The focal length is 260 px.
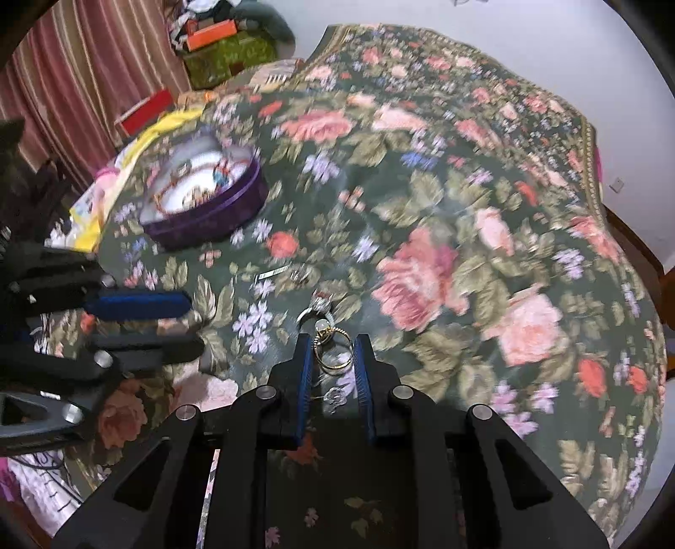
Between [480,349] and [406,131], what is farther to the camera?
[406,131]

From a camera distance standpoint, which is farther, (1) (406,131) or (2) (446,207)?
(1) (406,131)

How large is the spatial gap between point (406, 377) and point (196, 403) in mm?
115

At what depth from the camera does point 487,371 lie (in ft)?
0.310

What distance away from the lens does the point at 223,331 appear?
141 mm

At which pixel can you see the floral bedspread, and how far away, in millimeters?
[422, 210], 149 millimeters

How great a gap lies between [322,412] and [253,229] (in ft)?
0.424

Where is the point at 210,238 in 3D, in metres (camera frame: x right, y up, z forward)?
(-0.086, 0.030, 0.174)

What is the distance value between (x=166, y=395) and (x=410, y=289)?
0.513ft

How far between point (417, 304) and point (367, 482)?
9.3cm

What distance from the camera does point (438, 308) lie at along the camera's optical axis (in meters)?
0.125

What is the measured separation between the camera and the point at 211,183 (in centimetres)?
16.9

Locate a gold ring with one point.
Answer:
(333, 350)

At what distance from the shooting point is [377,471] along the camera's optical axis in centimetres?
8.5

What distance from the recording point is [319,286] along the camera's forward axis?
0.154 m

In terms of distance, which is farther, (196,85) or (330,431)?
(196,85)

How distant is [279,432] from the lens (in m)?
0.065

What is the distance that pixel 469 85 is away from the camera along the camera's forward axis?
0.380 m

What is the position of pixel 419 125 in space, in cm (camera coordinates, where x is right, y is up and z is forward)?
(7.9, 13.5, 19.1)
